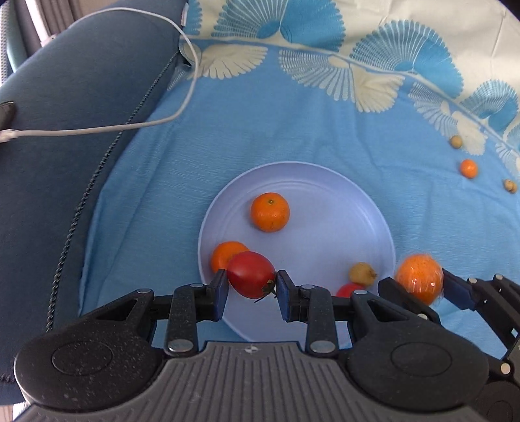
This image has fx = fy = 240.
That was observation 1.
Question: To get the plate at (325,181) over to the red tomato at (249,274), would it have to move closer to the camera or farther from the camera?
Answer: closer

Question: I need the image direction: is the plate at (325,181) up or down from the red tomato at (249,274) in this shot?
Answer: up

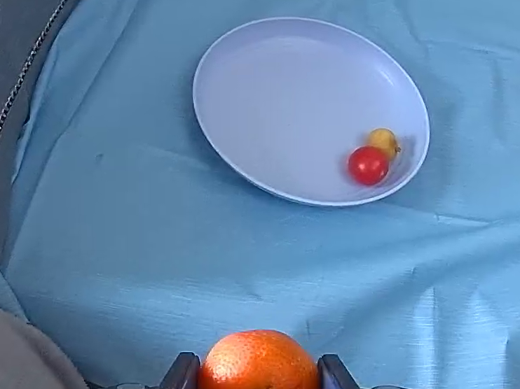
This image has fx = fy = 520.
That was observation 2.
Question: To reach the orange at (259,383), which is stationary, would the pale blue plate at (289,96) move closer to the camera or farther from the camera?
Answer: closer

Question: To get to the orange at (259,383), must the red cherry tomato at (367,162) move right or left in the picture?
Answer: left

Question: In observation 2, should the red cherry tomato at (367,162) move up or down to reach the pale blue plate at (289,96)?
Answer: up

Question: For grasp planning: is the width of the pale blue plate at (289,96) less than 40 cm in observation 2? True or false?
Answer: True

